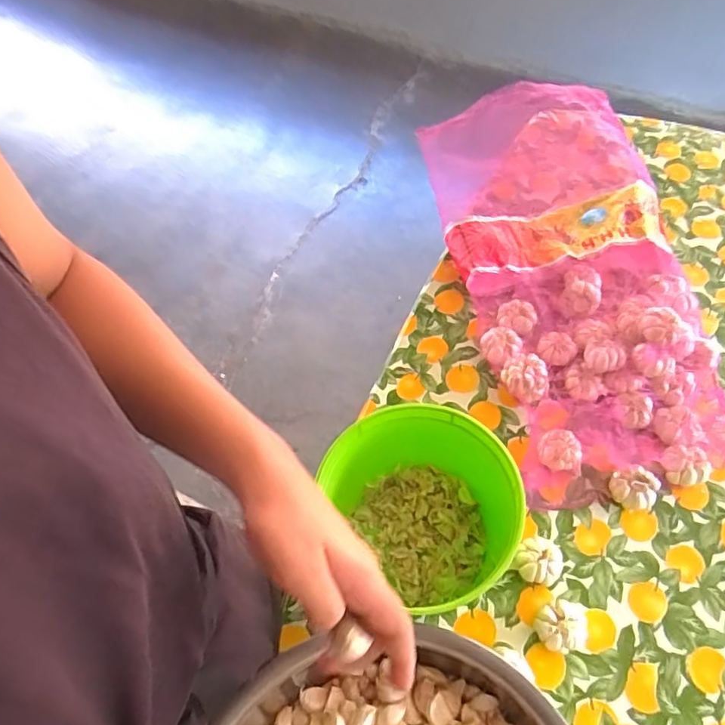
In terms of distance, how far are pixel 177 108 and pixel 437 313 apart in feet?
6.347

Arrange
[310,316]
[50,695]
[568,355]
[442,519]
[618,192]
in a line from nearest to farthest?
[50,695], [442,519], [568,355], [618,192], [310,316]

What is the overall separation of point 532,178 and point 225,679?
36.45 inches

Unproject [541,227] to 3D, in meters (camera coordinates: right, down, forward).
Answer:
(0.293, -0.220, 0.890)

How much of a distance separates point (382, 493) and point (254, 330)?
1032 millimetres

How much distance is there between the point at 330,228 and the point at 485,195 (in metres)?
0.985

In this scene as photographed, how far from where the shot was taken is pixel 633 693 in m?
0.574

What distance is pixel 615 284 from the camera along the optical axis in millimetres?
848

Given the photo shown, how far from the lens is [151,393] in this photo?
0.387 metres

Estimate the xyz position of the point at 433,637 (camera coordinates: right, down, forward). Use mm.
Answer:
(70, 266, 519)

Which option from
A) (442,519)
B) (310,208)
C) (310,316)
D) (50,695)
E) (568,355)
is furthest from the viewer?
(310,208)

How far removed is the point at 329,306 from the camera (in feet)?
5.799

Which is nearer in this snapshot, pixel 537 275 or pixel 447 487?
pixel 447 487

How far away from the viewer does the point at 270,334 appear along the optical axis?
1.685 m

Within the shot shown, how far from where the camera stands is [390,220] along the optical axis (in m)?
1.910

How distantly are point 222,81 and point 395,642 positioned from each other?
2.584 meters

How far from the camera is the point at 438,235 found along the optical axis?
1872 mm

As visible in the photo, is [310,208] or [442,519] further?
[310,208]

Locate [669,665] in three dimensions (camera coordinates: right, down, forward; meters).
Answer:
(0.347, 0.342, 0.585)

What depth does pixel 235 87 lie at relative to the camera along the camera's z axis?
2438 mm

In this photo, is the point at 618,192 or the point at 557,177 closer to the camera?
the point at 618,192

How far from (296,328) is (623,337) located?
1.134m

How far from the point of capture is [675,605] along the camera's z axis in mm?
617
